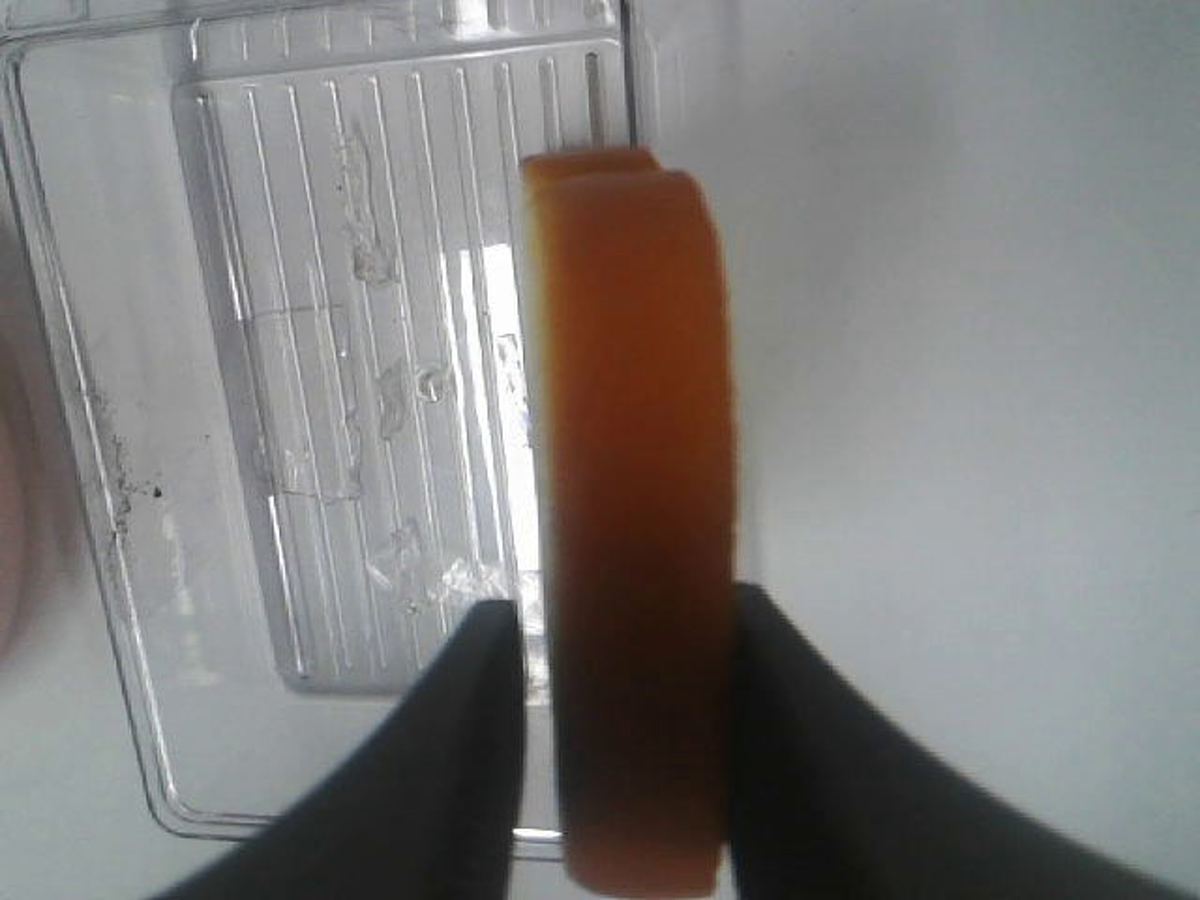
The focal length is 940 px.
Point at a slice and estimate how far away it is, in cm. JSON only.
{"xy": [634, 407], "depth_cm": 9.4}
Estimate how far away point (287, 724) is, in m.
0.29
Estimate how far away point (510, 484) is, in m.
0.25
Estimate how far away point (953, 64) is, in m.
0.21
